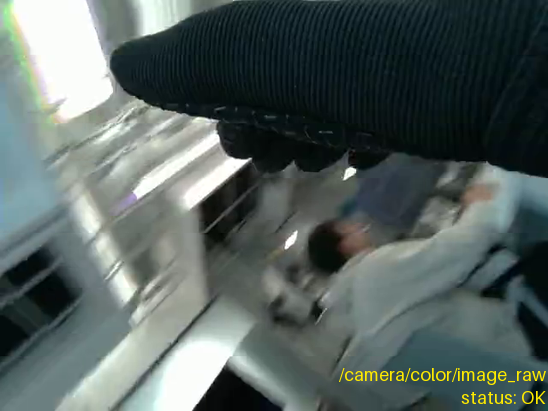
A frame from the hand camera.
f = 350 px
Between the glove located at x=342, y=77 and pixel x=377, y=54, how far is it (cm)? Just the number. 0.7
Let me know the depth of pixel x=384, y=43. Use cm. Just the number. 5.7
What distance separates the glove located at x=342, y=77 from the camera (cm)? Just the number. 6.1
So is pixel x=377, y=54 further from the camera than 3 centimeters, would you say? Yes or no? yes
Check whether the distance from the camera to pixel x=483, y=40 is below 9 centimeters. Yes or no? yes
